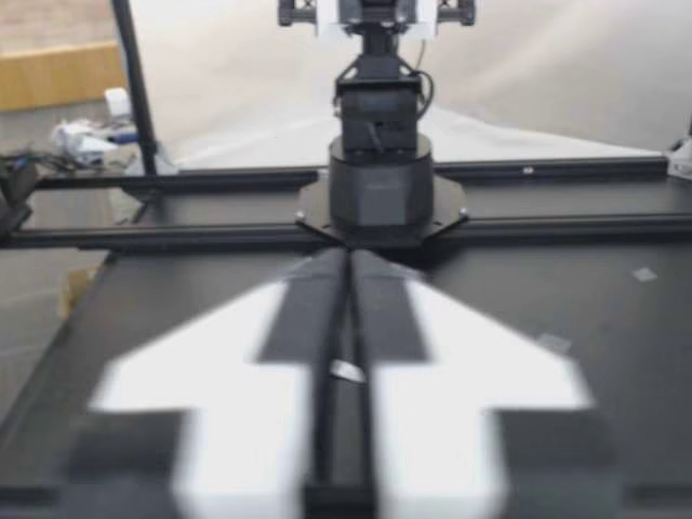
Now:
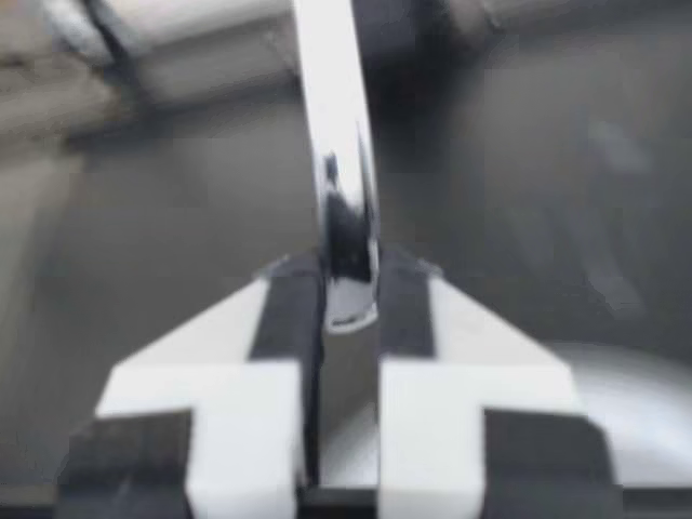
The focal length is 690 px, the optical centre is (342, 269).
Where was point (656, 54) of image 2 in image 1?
[604, 323]
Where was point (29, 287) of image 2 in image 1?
[66, 383]
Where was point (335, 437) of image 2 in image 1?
out of view
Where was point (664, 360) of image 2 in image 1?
out of view
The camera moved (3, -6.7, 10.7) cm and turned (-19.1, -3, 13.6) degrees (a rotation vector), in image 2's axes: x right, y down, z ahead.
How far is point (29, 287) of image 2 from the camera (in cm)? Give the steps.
Match in image 1: (66, 383)
Lens distortion: small
Corrected for the turn = (66, 383) rotated by (19.1, 3, -13.6) degrees = (117, 209)
Shift in x = 117 - 29 = 88 px
Pixels from centre = 117 - 342 = -225 px
Depth = (focal length × move right - pixels from centre × move ahead) / shift = (690 × 3 - (-225) × 10.7) / 88 = (2070 - (-2407.5)) / 88 = 4477.5 / 88 = 50.9 cm
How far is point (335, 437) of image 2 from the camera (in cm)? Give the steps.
Match in image 1: out of view, so can't triangulate
Depth ≈ 36.8 cm
